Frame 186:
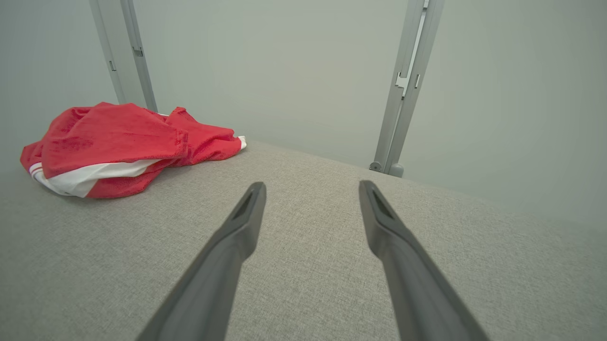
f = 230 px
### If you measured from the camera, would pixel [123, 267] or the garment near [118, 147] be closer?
Pixel [123, 267].

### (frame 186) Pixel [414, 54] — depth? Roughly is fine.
23 inches.

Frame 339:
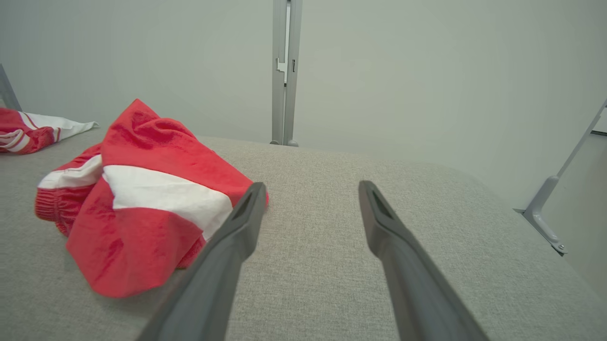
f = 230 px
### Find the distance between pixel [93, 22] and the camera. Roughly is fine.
27 inches.

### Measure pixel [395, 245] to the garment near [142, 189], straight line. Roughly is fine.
7 inches.

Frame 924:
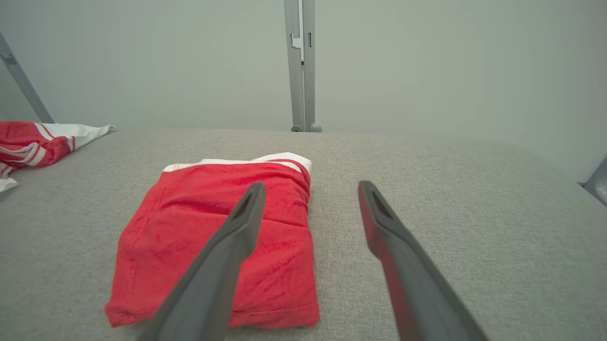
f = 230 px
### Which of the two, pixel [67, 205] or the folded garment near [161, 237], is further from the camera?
Pixel [67, 205].

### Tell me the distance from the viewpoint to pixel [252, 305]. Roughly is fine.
6 inches.

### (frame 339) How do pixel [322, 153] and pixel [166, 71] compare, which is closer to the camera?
Pixel [322, 153].

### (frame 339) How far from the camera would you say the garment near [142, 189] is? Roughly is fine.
7 inches.

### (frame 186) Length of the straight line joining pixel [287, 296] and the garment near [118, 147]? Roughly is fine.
12 inches.

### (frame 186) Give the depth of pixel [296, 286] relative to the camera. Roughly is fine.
8 inches.

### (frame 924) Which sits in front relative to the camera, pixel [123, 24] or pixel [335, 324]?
Pixel [335, 324].

